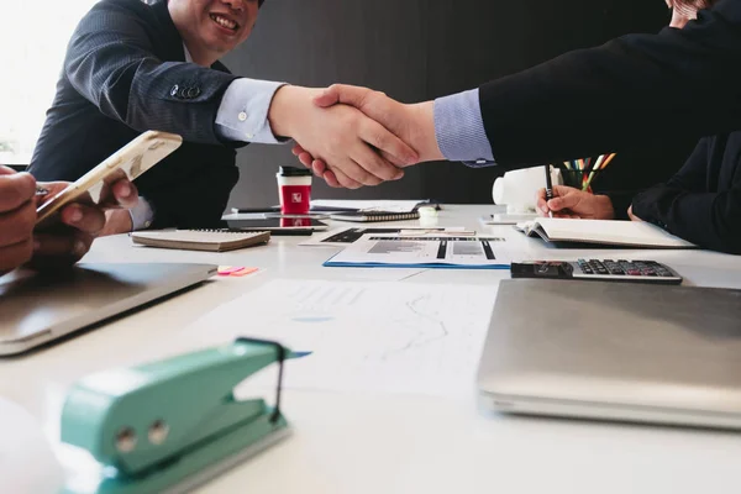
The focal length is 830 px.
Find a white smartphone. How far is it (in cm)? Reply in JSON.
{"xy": [115, 169], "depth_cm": 75.0}
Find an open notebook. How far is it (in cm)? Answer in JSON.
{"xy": [602, 232], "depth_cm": 112.6}
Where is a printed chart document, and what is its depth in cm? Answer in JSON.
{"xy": [364, 334], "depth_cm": 67.9}
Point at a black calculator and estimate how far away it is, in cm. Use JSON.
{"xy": [598, 271], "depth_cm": 88.0}
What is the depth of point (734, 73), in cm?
75.6
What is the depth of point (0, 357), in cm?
63.8
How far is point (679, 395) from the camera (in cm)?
53.5
